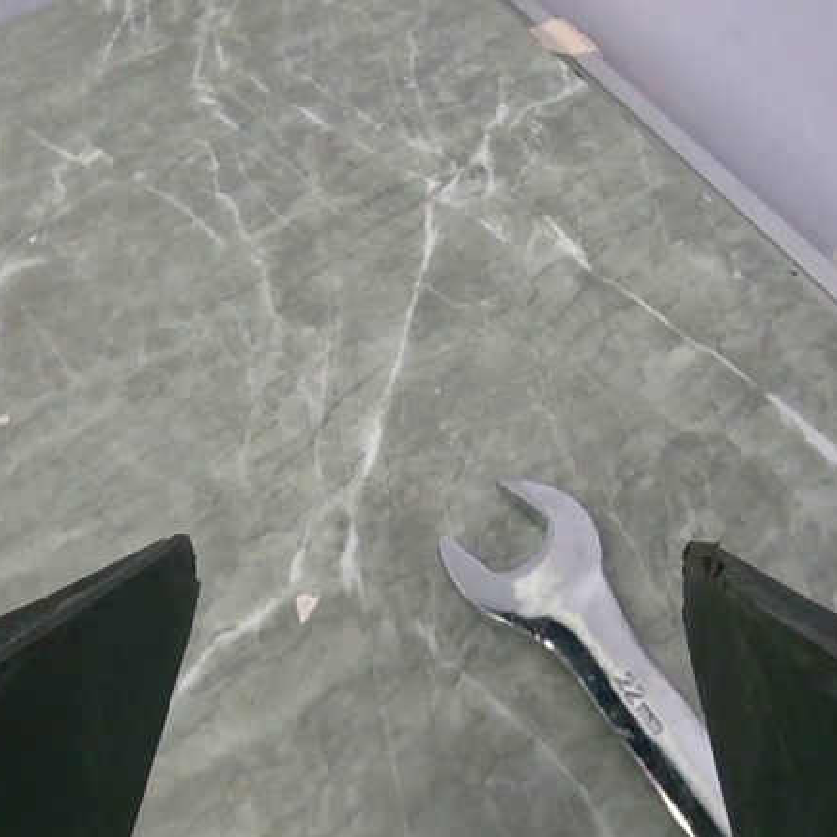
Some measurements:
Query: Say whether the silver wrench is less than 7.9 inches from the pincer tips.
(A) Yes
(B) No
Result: A
